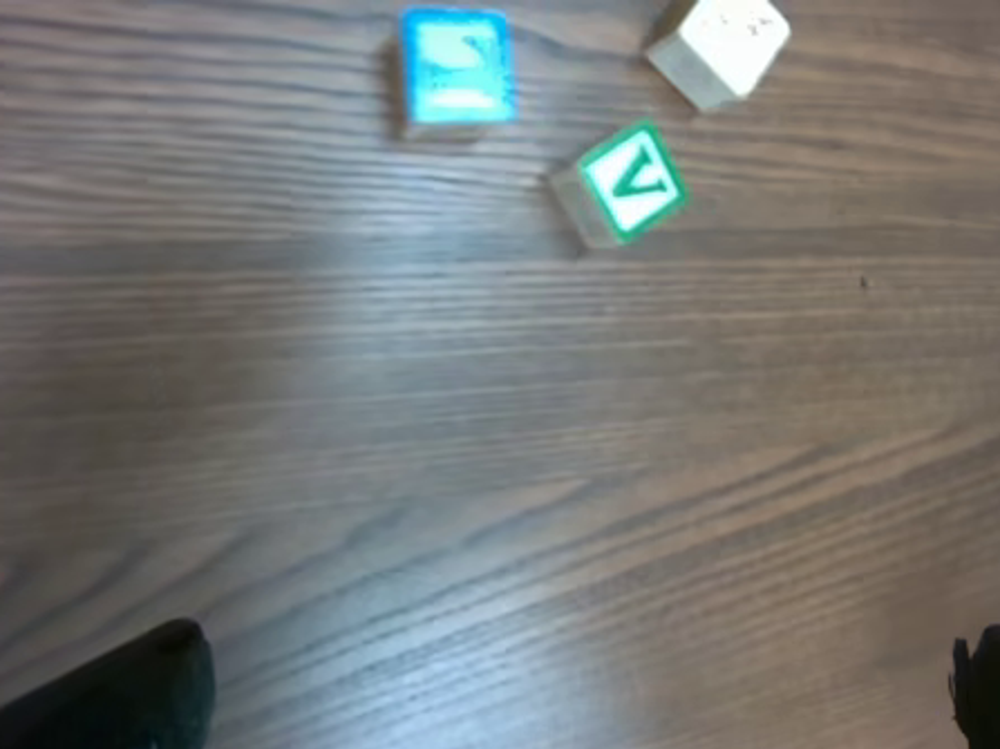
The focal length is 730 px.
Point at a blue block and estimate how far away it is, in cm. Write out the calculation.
Pixel: (459, 81)
Edges: (406, 67), (511, 67)
Apparent size = 511 - 406 = 105 px
Actual size ≈ 3.0 cm
Distance from the camera = focal length * actual size / apparent size = 730 * 3.0 / 105 = 20.9 cm
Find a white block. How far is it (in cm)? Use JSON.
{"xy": [714, 54], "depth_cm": 23.3}
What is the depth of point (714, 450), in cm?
29.3
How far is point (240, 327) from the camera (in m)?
0.23
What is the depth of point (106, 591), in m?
0.22
